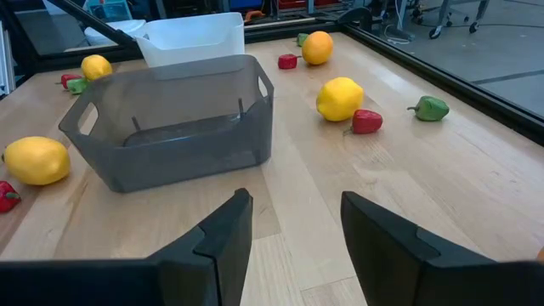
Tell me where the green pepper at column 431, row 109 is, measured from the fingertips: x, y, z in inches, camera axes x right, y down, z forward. (7.3, -2.9, 9.1)
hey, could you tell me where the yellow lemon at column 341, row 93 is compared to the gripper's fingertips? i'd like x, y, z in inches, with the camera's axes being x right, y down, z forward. (2.8, -3.7, 8.8)
